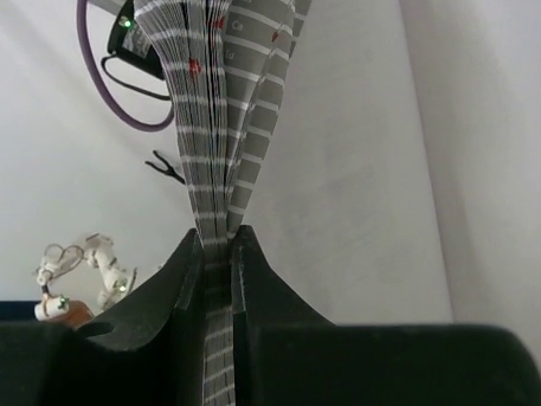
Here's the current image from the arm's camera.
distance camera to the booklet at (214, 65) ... 11 centimeters
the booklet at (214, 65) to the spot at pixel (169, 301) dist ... 6 centimeters
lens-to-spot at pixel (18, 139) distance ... 128 centimeters
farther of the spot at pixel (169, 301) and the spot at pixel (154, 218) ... The spot at pixel (154, 218)
